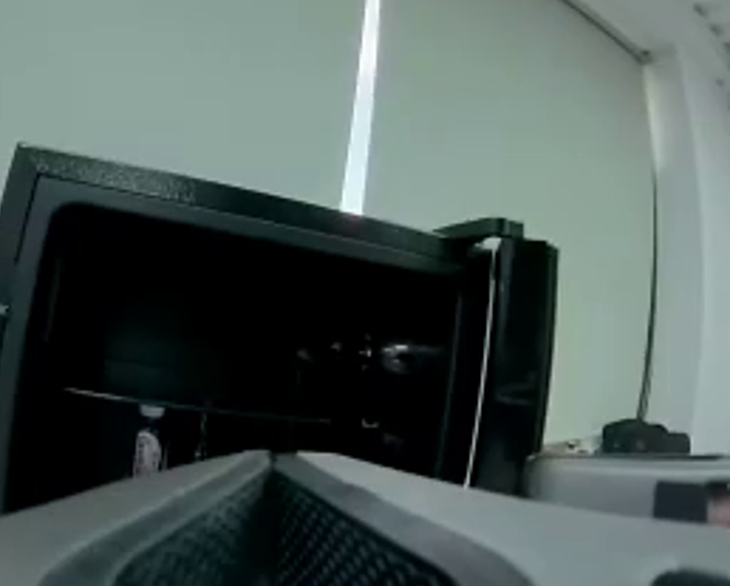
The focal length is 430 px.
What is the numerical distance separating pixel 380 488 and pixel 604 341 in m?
2.03

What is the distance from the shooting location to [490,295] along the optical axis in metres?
0.35

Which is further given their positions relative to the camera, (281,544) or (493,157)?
(493,157)

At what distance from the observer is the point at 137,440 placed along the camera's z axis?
466 mm

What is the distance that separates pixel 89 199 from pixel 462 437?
33.3 centimetres

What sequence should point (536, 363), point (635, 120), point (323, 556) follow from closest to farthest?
1. point (323, 556)
2. point (536, 363)
3. point (635, 120)

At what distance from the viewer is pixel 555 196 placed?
1648 millimetres

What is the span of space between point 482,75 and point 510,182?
1.342 ft

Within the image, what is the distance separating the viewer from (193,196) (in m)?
0.26

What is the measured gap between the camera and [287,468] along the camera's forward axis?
0.339 feet

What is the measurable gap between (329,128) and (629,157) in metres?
1.67

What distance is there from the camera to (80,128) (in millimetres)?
816

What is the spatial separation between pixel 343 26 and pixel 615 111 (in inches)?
60.14

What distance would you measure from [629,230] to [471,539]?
2286mm

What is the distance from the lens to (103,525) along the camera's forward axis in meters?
0.07

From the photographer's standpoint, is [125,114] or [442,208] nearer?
[125,114]

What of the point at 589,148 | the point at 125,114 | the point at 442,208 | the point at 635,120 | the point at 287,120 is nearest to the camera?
the point at 125,114

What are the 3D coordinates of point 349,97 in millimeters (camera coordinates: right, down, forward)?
(-31, -579, 1191)

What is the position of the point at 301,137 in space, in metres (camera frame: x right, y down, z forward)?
(-0.166, -0.430, 1.114)

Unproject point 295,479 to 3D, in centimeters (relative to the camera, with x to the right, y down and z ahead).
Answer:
(-1.6, 4.6, 10.0)

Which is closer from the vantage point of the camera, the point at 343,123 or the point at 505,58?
the point at 343,123

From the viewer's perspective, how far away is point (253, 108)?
1041 mm

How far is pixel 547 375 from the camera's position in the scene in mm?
328
